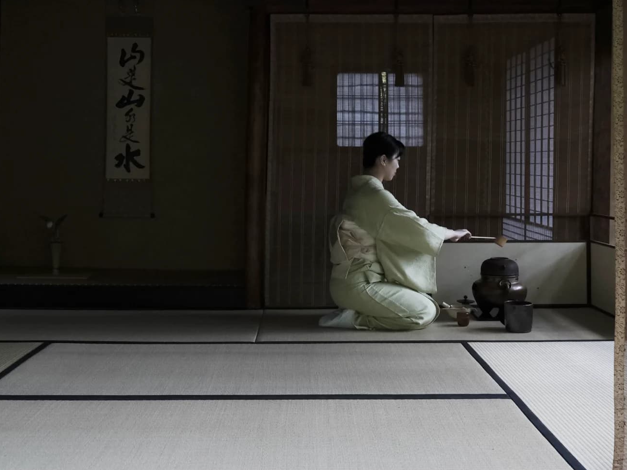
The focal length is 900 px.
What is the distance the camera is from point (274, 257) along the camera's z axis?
5883mm

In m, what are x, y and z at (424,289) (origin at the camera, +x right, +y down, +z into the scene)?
(0.64, 0.31, 5.22)

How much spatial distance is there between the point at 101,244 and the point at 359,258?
9.11 ft

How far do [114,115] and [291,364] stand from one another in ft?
11.1

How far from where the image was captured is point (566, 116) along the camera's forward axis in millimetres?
5869

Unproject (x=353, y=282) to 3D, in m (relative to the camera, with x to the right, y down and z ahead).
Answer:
(0.23, 0.27, 5.14)

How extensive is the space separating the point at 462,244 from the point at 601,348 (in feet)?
5.12

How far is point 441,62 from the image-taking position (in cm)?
587

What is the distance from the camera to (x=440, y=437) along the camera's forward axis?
286 centimetres

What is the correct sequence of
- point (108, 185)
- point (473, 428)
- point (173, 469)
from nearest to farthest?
point (173, 469) < point (473, 428) < point (108, 185)

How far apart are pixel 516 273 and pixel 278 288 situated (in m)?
1.52

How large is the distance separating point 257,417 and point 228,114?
4347 mm

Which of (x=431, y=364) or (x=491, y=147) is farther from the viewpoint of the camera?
(x=491, y=147)

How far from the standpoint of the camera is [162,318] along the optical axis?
5.42 meters

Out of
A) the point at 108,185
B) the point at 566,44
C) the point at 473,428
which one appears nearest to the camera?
the point at 473,428

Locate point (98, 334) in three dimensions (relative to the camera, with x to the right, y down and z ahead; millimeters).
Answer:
(-1160, 537, 4779)

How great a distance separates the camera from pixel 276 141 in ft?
19.2

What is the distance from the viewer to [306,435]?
2.89 meters

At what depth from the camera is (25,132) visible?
7.08 metres

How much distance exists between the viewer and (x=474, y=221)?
592 centimetres

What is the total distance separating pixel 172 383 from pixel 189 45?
405cm

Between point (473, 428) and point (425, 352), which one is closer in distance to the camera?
point (473, 428)

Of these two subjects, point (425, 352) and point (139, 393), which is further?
point (425, 352)
